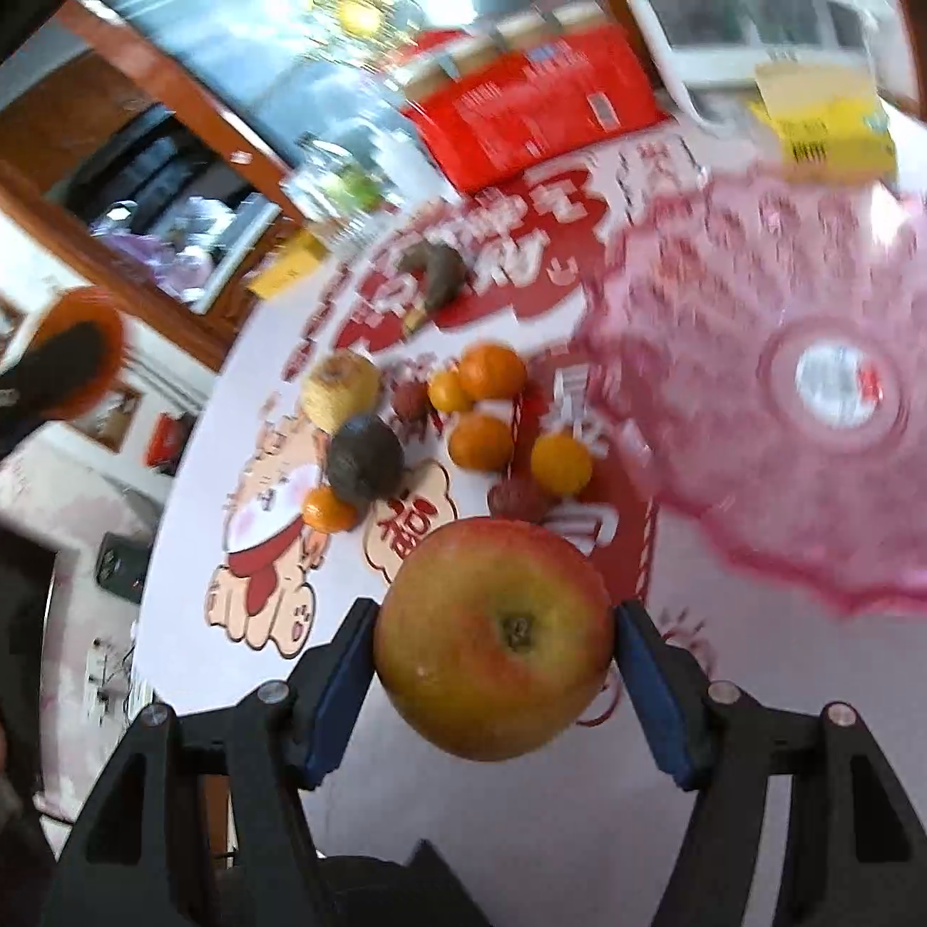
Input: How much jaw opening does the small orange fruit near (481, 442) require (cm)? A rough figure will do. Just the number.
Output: 4
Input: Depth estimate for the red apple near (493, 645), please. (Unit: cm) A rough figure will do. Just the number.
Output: 9
